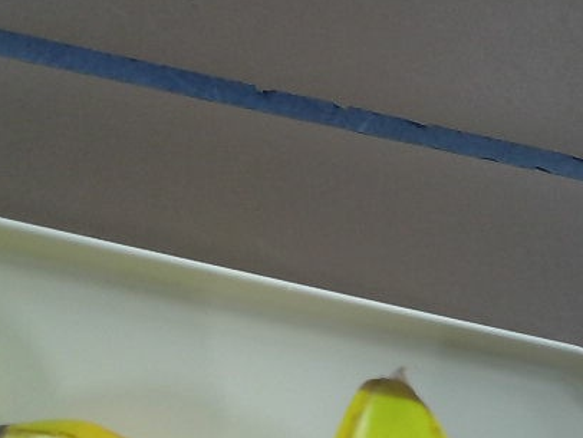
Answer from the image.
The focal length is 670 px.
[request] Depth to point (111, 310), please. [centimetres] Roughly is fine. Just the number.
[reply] 22
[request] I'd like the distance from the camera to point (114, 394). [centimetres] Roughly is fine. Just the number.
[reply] 22
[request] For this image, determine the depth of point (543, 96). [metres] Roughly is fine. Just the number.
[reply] 0.28
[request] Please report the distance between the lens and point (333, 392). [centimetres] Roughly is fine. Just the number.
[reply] 23
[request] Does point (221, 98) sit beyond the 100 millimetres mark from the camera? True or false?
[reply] true
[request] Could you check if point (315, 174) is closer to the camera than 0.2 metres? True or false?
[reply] false
